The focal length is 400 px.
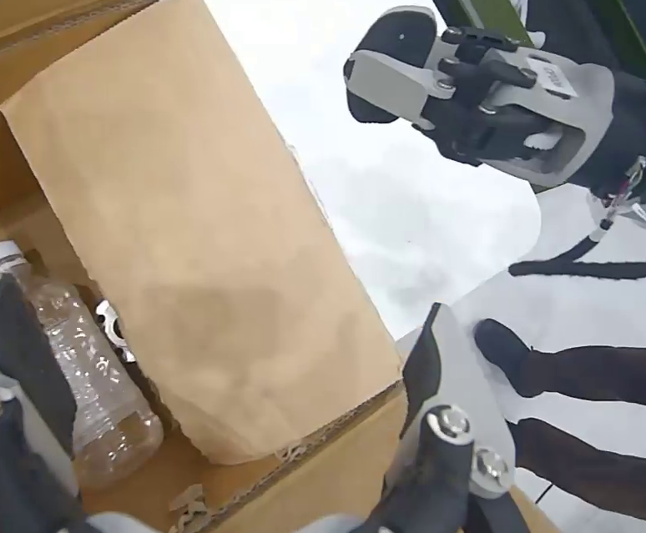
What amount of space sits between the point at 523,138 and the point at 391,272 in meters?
0.220

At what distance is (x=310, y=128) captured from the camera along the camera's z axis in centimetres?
40.4

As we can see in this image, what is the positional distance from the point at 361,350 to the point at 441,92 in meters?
0.129

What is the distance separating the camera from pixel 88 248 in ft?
0.610

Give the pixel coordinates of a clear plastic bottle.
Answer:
[90,378]

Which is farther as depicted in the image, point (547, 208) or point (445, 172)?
point (547, 208)

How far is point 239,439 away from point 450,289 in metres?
0.309

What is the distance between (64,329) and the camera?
0.790 ft

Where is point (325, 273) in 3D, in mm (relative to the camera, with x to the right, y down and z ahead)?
(1, 3, 201)

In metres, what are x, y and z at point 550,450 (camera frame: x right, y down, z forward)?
(0.518, 0.423, 0.998)

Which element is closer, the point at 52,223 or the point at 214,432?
the point at 214,432

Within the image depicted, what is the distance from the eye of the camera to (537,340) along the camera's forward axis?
1369 mm

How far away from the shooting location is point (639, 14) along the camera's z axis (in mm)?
939

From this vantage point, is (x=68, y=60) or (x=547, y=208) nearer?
(x=68, y=60)

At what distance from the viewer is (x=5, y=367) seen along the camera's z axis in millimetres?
76

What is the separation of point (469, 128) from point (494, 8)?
0.773 metres

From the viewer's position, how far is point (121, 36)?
0.588 ft

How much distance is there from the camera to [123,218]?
187 millimetres
